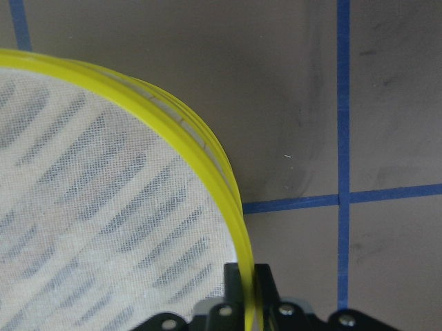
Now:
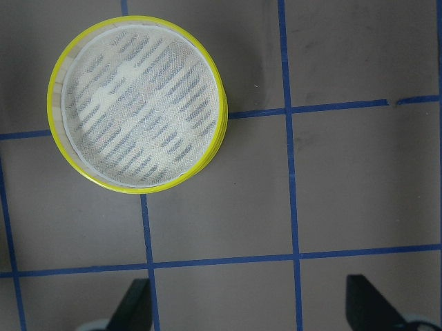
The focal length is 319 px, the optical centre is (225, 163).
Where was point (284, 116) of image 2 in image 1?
[336, 208]
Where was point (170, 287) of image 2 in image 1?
out of view
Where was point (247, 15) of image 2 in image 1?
[276, 19]
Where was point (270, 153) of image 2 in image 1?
[308, 269]
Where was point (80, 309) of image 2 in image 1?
out of view
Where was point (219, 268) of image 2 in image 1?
out of view
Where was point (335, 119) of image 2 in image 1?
[423, 212]
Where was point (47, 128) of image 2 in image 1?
out of view
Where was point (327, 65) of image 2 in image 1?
[419, 118]
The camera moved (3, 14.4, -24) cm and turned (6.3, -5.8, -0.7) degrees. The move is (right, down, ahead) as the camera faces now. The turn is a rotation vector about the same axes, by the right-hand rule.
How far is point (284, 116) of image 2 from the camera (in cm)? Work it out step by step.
Match in image 1: (336, 208)
Lens distortion: small
Corrected for the turn = (336, 208) rotated by (-6.3, 5.8, 0.7) degrees = (376, 249)
Parallax in y = 249 − 116 = 133 px
Pixels from centre = 249 − 163 = 86 px
Depth = (focal length × move down − pixels from centre × move ahead) ÷ parallax = (319 × 14.4 − 86 × (-24)) ÷ 133 = (4593.6 − (-2064)) ÷ 133 = 6657.6 ÷ 133 = 50.1 cm
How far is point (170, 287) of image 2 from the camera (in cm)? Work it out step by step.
Match in image 1: out of view, so can't triangulate
Depth by eye ≈ 54.0 cm
